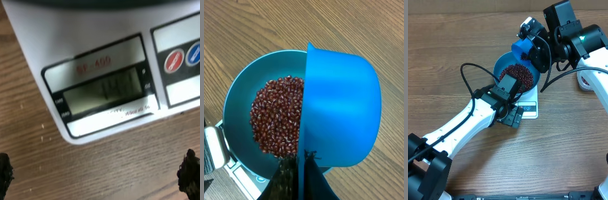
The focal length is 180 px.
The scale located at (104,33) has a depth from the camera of 111 mm.
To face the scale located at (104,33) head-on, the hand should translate 4 mm to the right and 60 mm up.
